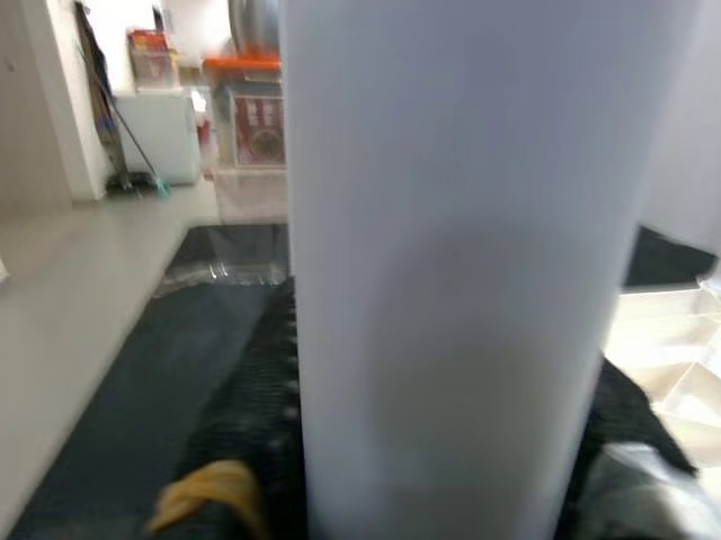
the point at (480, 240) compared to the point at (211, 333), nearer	point at (480, 240)
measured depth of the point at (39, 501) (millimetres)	319
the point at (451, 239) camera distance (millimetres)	55
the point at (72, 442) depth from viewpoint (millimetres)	368
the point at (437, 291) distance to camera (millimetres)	58
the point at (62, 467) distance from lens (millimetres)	345
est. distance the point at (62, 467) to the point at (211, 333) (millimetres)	192
